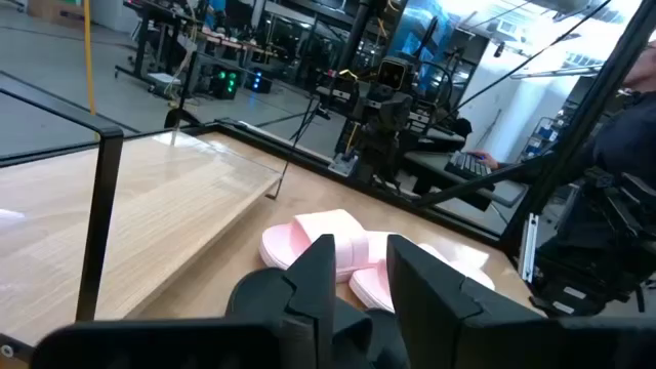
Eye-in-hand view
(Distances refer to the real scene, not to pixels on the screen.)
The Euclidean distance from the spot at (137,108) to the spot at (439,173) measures 314cm.
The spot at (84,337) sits 4cm from the camera.
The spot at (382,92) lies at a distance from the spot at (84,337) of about 58cm.
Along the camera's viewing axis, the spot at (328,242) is 10cm out.
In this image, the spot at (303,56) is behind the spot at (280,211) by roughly 360cm.
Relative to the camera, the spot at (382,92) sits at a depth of 57cm.
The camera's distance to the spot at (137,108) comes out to 316cm.
